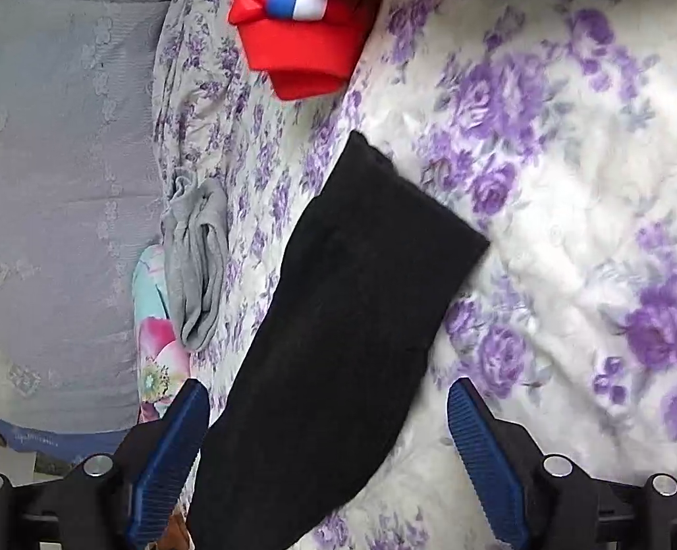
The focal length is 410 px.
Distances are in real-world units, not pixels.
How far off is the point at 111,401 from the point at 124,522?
1.49m

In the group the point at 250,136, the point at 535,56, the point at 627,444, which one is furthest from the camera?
the point at 250,136

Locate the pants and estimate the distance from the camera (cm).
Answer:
(340, 358), 18.8 cm

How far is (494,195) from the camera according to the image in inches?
4.87

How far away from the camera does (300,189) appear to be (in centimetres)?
30.2

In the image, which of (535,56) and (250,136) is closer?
(535,56)

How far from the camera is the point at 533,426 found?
0.330 feet

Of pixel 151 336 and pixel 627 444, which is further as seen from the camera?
pixel 151 336

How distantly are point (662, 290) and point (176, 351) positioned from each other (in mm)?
806

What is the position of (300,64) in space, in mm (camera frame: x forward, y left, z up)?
(216, 22, 124)

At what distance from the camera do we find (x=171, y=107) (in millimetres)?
661

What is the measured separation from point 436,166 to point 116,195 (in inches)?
35.13

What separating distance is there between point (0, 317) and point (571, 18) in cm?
135.9

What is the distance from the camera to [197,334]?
0.60 m

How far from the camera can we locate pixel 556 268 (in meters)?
0.10

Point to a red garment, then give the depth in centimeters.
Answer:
[307,22], 20.5 centimeters

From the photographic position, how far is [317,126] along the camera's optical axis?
0.29m

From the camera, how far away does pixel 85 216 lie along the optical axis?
2.734 ft

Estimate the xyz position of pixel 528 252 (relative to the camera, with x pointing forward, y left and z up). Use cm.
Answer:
(11.0, -5.6, 0.7)
